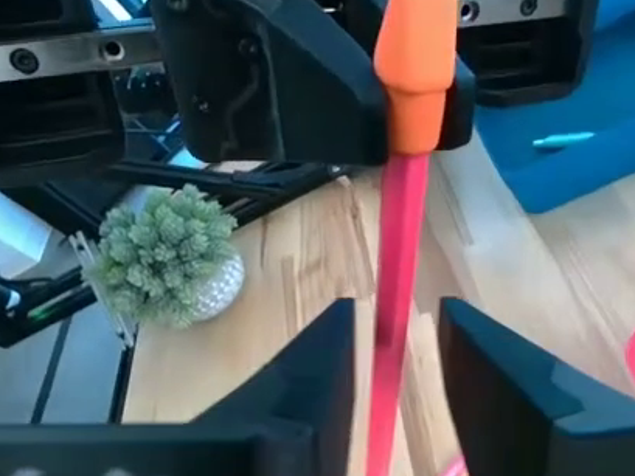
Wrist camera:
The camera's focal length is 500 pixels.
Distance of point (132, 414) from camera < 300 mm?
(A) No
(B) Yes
A

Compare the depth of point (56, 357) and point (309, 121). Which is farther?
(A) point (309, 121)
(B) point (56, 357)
B

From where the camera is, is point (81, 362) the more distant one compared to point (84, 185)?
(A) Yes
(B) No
A

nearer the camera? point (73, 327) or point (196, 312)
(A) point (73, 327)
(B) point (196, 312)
B

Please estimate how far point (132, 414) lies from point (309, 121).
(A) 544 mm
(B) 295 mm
A

